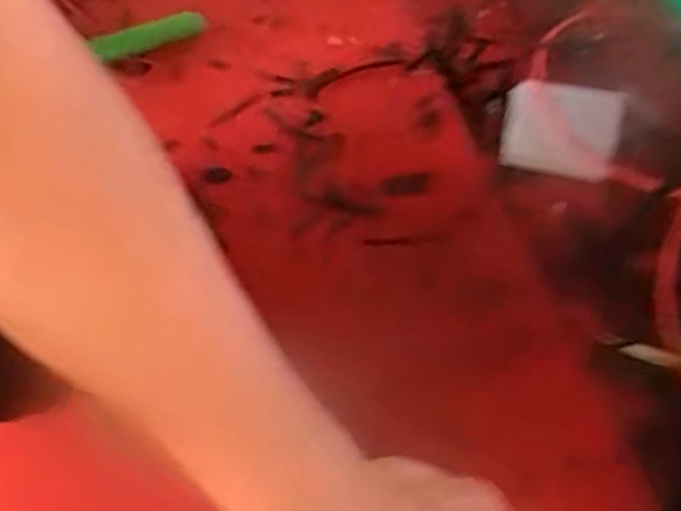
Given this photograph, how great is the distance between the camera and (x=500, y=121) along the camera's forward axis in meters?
1.09

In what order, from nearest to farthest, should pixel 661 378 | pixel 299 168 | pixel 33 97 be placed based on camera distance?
1. pixel 33 97
2. pixel 661 378
3. pixel 299 168

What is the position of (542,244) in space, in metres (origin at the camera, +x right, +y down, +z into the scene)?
(0.230, -0.012, 1.026)

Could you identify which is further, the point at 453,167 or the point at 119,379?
the point at 453,167

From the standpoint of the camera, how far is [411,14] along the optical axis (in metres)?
1.15

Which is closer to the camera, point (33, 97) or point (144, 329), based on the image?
point (33, 97)

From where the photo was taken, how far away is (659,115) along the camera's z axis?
1066 millimetres

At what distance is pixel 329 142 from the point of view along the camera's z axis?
1.10 m

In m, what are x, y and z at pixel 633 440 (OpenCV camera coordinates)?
(0.309, 0.195, 0.949)

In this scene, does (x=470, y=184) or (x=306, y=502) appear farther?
(x=470, y=184)

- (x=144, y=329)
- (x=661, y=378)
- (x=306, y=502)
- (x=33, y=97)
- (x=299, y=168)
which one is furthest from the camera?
(x=299, y=168)

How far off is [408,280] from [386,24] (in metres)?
0.33

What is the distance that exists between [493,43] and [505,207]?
225 mm

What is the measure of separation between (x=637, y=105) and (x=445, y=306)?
335 mm

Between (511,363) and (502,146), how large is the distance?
0.26m

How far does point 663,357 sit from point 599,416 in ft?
0.32

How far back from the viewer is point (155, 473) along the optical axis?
958 millimetres

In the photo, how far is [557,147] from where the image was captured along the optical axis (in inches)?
41.66

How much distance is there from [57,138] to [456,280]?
823 millimetres

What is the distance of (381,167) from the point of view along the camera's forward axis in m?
1.07

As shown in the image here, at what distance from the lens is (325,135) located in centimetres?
110.0

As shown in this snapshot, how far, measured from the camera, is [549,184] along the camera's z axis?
1049mm

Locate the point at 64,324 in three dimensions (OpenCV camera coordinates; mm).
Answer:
(-80, 20, 259)
